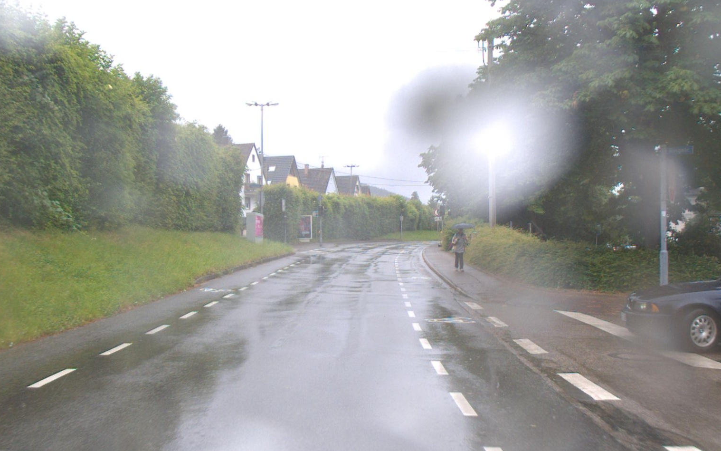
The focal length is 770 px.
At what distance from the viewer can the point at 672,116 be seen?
1957 cm

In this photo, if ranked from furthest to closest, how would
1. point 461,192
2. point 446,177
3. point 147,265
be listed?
1. point 446,177
2. point 461,192
3. point 147,265

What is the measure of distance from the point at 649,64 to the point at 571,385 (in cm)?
1147

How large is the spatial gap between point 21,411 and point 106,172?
764cm

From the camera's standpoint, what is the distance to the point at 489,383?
811 cm

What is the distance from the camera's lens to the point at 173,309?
15.5m

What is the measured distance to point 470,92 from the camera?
53039 millimetres

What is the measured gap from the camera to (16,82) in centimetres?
1702

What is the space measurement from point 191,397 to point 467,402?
2.67 m

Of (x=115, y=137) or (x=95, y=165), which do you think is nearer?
(x=95, y=165)

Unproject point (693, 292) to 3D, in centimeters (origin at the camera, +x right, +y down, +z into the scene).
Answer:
(462, 89, 1067)

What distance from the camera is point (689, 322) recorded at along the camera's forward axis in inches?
395

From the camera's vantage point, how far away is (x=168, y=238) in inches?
1098

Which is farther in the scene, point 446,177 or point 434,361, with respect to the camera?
point 446,177

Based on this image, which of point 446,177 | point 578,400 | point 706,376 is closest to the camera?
point 578,400

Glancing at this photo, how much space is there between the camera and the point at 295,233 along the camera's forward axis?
61498 mm

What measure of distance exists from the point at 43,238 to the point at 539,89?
488 inches

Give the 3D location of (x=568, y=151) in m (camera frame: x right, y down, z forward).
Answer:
(6.01, -2.03, 22.26)

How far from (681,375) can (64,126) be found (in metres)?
16.2

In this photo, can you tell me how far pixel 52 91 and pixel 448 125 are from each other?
62886 mm

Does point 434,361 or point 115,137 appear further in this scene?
point 115,137

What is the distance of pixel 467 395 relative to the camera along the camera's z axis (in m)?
7.47

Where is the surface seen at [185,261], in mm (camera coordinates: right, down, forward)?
(-5280, 1039, 23145)
